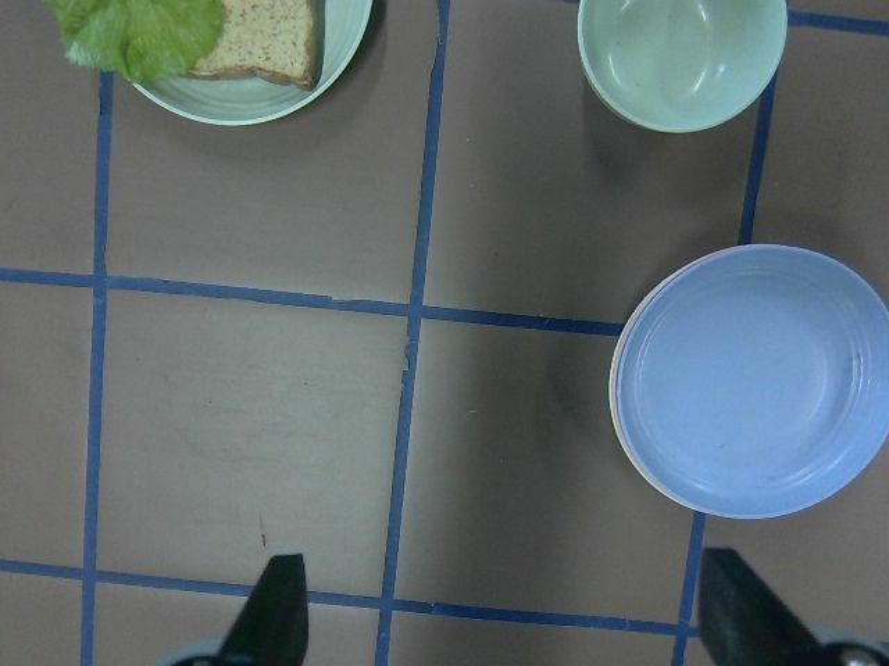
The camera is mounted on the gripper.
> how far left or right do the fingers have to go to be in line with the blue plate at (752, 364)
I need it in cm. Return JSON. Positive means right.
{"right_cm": 22.2}
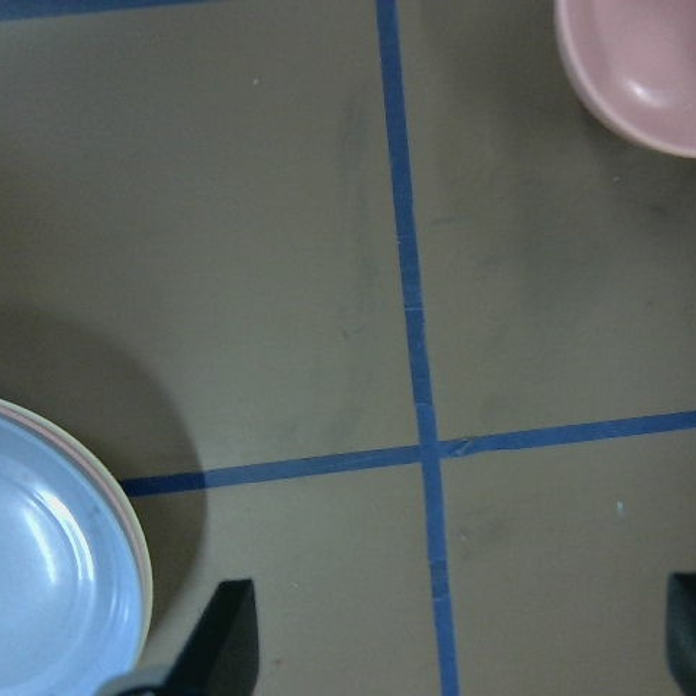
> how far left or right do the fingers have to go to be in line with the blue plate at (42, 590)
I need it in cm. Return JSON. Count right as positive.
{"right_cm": -20.4}
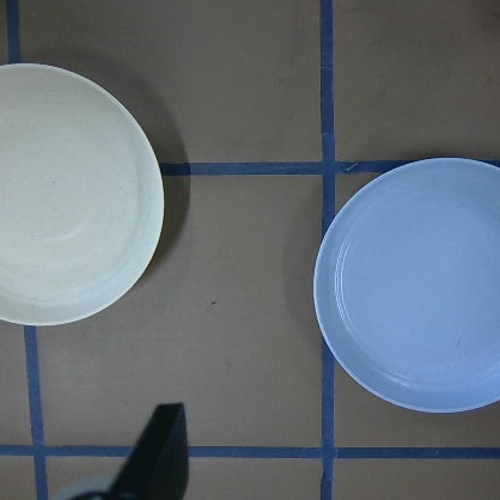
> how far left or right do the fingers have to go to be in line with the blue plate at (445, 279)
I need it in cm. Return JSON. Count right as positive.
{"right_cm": 9.6}
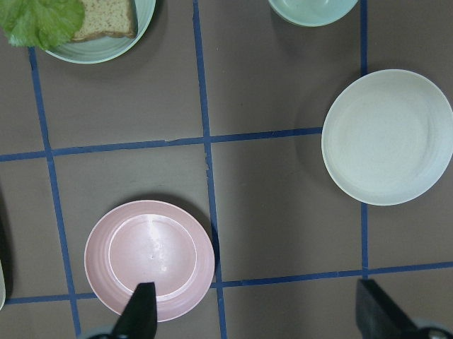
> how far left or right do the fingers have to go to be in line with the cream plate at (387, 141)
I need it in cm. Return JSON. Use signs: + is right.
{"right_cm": 23.3}
